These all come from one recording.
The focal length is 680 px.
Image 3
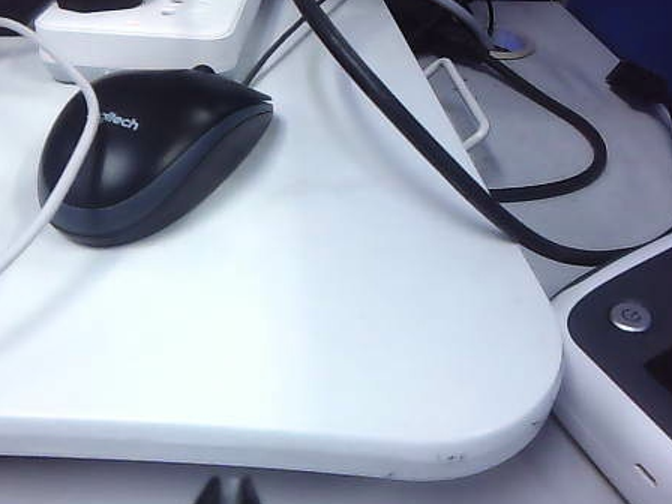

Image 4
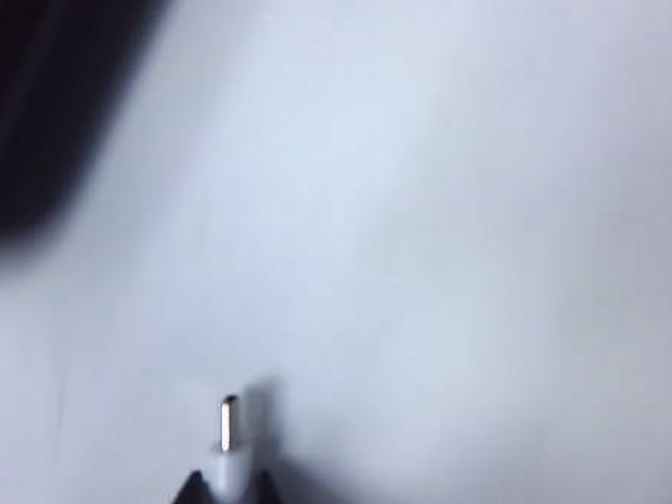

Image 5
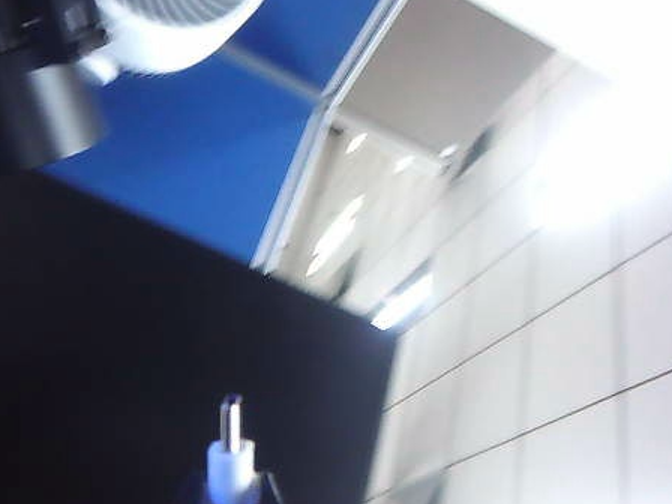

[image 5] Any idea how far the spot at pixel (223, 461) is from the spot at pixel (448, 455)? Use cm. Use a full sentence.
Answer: In the real scene, the spot at pixel (223, 461) and the spot at pixel (448, 455) are separated by 320.6cm, point to point.
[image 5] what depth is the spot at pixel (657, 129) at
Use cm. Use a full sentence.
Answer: Measured from the camera, the spot at pixel (657, 129) is 286.4cm away.
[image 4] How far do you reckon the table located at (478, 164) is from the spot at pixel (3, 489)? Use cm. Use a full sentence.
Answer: The direct distance between the table located at (478, 164) and the spot at pixel (3, 489) works out to 10.0cm.
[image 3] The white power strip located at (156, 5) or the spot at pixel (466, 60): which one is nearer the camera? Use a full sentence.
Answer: Between the white power strip located at (156, 5) and the spot at pixel (466, 60), the lens is nearest to the white power strip located at (156, 5).
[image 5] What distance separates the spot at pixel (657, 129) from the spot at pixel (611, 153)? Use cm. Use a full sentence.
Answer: The straight-line distance between the spot at pixel (657, 129) and the spot at pixel (611, 153) is 23.5cm.
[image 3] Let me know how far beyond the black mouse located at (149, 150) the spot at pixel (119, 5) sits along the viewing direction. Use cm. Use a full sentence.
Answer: The camera's distance to the spot at pixel (119, 5) is greater than its distance to the black mouse located at (149, 150) by 8.7cm.
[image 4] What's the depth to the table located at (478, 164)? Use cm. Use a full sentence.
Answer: By my estimate, the table located at (478, 164) is 10.9cm from the camera.
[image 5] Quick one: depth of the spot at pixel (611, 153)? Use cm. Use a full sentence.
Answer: Measured from the camera, the spot at pixel (611, 153) is 306.1cm away.
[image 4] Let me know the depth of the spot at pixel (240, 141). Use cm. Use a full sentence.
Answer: The camera is separated from the spot at pixel (240, 141) by 11.7cm.
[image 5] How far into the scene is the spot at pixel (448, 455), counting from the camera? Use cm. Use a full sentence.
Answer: The spot at pixel (448, 455) lies at roughly 314.4cm from the camera.
